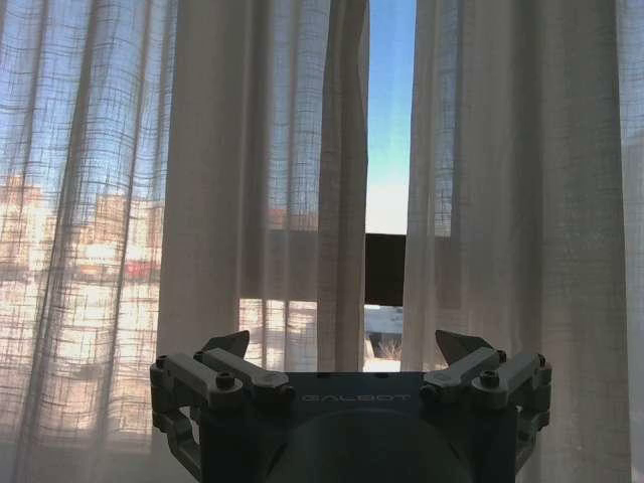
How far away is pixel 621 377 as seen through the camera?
1320mm

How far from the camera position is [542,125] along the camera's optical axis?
142.9 centimetres

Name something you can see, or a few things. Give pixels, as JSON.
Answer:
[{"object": "black window frame bar", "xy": [384, 266]}]

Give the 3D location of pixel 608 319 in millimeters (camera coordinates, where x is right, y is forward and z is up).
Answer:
(1086, 1339, -301)

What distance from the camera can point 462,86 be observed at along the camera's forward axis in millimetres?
1510

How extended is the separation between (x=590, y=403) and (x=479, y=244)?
0.72 m

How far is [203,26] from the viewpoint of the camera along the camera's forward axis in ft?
5.84

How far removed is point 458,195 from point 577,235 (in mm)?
457

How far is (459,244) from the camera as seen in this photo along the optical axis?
1.47m

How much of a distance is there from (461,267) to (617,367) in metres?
0.64

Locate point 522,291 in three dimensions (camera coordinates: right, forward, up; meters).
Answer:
(0.813, 1.418, -0.208)

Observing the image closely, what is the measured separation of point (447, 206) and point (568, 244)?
46.6cm

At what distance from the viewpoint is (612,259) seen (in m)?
1.35

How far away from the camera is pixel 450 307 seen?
4.777 feet

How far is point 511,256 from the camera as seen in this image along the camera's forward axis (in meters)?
1.43
